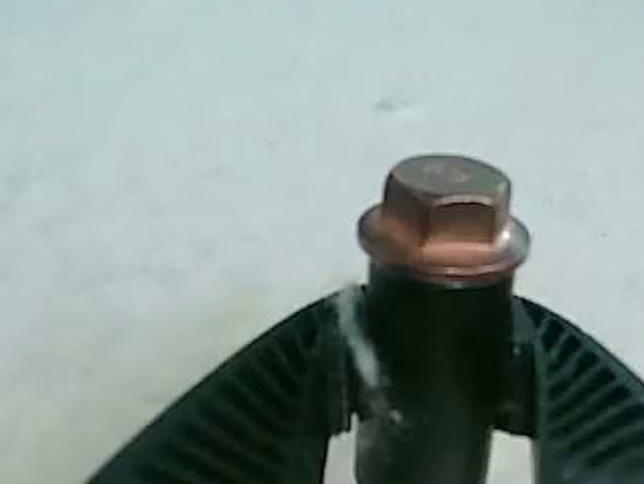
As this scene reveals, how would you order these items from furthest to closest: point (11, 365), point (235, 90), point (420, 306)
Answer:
point (235, 90) → point (11, 365) → point (420, 306)

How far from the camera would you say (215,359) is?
0.831 feet

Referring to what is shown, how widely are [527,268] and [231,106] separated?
0.125m

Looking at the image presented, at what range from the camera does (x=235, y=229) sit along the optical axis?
0.947 ft

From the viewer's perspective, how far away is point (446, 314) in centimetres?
11.3

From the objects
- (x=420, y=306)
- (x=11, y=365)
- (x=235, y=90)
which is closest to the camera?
(x=420, y=306)

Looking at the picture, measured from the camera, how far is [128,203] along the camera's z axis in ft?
0.973

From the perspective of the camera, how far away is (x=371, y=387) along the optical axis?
0.122 metres

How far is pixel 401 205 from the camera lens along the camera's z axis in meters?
0.114

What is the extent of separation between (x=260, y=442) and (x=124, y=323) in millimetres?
165

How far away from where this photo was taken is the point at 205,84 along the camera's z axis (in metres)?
0.344

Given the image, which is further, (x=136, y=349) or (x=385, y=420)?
(x=136, y=349)

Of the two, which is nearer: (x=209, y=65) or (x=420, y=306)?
(x=420, y=306)

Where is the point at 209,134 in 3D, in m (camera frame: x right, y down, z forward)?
(-0.038, -0.037, 0.323)

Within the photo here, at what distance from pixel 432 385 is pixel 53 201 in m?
0.205

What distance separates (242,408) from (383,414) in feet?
0.070

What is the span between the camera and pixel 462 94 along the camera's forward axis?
1.129 feet

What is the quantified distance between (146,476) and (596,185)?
9.43 inches

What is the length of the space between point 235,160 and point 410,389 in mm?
203

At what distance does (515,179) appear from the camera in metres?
0.308

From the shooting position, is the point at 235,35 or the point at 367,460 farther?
the point at 235,35

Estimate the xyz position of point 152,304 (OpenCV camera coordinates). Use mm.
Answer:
(-46, 17, 267)

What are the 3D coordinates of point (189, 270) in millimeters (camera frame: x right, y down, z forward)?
(-38, 8, 276)
